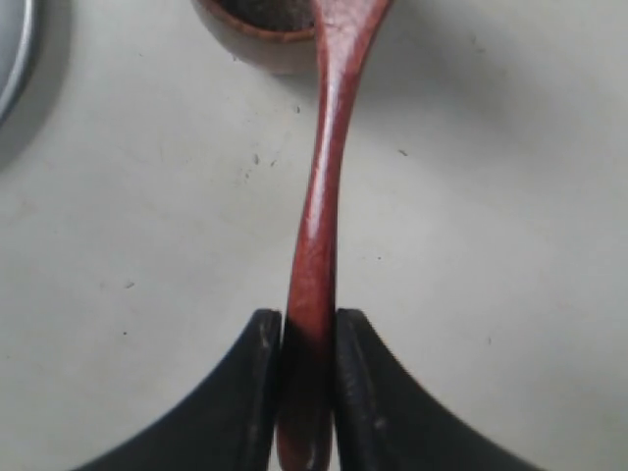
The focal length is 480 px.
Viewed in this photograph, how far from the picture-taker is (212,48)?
22.3cm

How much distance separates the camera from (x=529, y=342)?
0.255m

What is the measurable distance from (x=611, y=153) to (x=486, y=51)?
81 millimetres

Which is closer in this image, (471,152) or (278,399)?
(278,399)

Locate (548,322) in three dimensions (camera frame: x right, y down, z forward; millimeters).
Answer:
(122, 55, 253)

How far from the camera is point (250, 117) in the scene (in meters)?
0.229

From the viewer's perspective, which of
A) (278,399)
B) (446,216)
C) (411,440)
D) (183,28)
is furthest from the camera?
(446,216)

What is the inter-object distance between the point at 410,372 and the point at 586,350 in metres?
0.093

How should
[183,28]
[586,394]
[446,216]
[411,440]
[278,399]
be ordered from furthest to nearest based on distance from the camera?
[586,394]
[446,216]
[183,28]
[278,399]
[411,440]

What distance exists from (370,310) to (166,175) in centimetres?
12.2

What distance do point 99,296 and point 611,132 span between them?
0.263 m

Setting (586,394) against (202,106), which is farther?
(586,394)

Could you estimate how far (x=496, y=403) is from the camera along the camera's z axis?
0.261m

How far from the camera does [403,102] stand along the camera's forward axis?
23.0cm

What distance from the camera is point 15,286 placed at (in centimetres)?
23.9

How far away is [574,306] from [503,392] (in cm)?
5.8

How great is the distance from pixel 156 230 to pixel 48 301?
6.5 centimetres

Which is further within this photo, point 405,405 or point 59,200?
point 59,200

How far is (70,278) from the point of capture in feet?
0.785

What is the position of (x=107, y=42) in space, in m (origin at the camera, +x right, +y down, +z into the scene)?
(-0.093, -0.078, 0.221)

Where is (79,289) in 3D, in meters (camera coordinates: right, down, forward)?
(-0.115, 0.037, 0.241)

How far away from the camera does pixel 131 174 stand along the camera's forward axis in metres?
0.231

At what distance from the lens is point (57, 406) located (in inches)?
9.91
